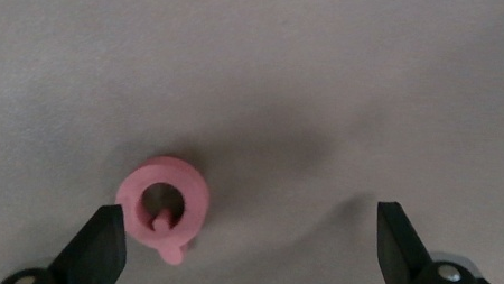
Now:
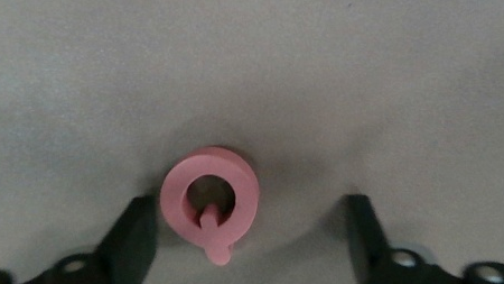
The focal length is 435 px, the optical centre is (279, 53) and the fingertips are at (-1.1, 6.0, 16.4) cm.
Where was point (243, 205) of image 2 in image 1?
[192, 209]
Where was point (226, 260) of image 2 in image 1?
[179, 261]
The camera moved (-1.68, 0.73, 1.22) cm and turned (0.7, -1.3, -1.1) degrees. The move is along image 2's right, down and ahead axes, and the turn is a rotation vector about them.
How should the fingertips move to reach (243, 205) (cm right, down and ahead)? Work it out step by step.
Same point in image 1: (192, 209)
Lens distortion: small
With the camera's turn undone = (192, 209) rotated by (-0.7, 1.3, 1.1) degrees = (199, 213)
Disparity in x = 199 - 243 = -44 px
Pixels from centre = 199 - 279 = -80 px
Depth = (focal length * move right - pixels from centre * move ahead) / disparity = (435 * (-1.68) - (-80) * 1.22) / (-44) = (-730.8 - (-97.6)) / (-44) = -633.2 / (-44) = 14.4 cm
Right of the camera = (x - centre x) * depth / focal length = (243 - 279) * 14.4 / 435 = -1.2 cm
Down from the camera = (y - centre y) * depth / focal length = (205 - 53) * 14.4 / 435 = 5.0 cm
Offset = (right, down, depth) - fingertips = (-1.2, 5.0, 14.4) - (-1.1, 6.0, 16.4) = (-0.1, -1.0, -2.0) cm
If I closed now, would that point be between the fingertips? maybe
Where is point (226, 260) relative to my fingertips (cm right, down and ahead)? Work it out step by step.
Same point in image 1: (179, 261)
Lens distortion: small
With the camera's turn undone = (179, 261) rotated by (-0.7, 1.3, 1.1) degrees = (185, 265)
Disparity in x = 185 - 226 = -41 px
Pixels from centre = 185 - 279 = -94 px
Depth = (focal length * move right - pixels from centre * move ahead) / disparity = (435 * (-1.68) - (-94) * 1.22) / (-41) = (-730.8 - (-114.68)) / (-41) = -616.12 / (-41) = 15.0 cm
Right of the camera = (x - centre x) * depth / focal length = (226 - 279) * 15.0 / 435 = -1.8 cm
Down from the camera = (y - centre y) * depth / focal length = (260 - 53) * 15.0 / 435 = 7.1 cm
Offset = (right, down, depth) - fingertips = (-1.8, 7.1, 15.0) - (-1.1, 6.0, 16.4) = (-0.7, 1.1, -1.4) cm
If I closed now, would that point be between the fingertips? maybe
